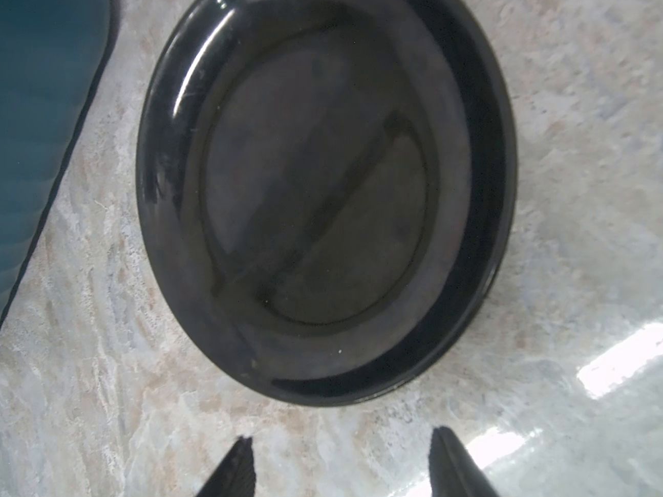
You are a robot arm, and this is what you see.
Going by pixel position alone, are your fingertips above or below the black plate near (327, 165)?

below

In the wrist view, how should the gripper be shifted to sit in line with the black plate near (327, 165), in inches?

0.2 inches left, 2.4 inches up

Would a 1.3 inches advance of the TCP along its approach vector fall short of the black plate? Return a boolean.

true

